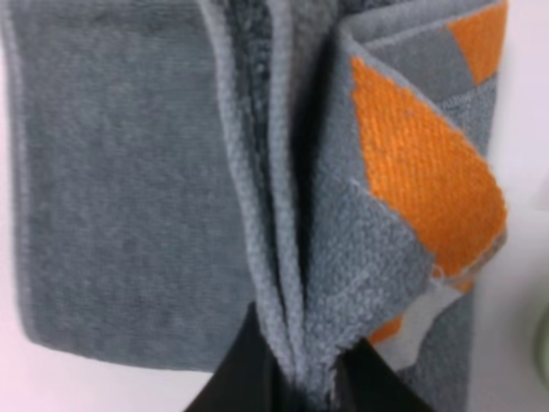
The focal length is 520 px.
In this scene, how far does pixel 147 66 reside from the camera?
0.197 m

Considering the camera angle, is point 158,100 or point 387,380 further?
point 158,100

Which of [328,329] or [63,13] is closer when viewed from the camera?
[328,329]

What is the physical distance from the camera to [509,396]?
248 millimetres

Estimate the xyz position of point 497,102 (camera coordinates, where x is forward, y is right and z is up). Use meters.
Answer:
(0.213, 0.091, 0.043)

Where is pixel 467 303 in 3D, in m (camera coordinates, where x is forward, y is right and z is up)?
(0.231, 0.086, -0.042)

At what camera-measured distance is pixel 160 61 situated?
7.73 inches

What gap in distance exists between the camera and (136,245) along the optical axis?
208mm

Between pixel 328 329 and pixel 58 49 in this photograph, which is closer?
pixel 328 329

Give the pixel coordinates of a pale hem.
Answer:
(236, 172)

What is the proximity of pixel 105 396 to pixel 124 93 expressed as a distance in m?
0.140

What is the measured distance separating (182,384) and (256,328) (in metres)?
0.157

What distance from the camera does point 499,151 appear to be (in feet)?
0.717

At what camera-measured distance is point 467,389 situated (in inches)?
9.61

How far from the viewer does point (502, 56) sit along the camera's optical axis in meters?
0.210

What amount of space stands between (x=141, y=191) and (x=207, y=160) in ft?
0.095

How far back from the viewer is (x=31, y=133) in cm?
20.4
